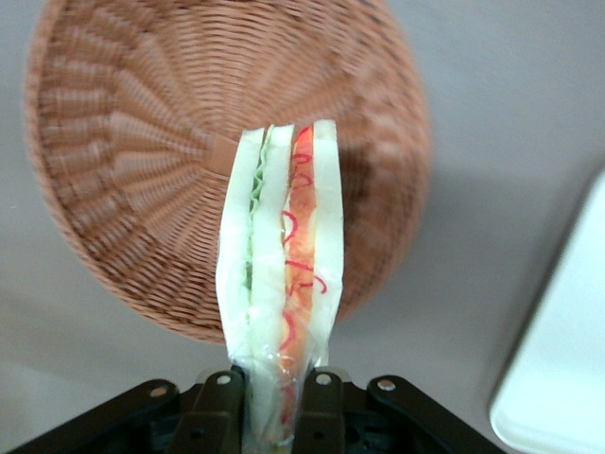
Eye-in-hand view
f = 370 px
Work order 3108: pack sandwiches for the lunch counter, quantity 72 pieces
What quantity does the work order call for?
72 pieces
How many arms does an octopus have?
An octopus has eight arms.
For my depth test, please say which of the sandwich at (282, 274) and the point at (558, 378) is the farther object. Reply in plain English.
I think the point at (558, 378).
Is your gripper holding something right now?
Yes, it is.
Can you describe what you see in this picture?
A black gripper holds a wrapped sandwich with white bread and green and orange-red fillings above a round woven basket on a grey surface, with part of a white object at the right edge.
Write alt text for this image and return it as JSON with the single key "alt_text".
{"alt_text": "A robot gripper holding a wrapped sandwich over a round brown wicker basket on a grey surface"}
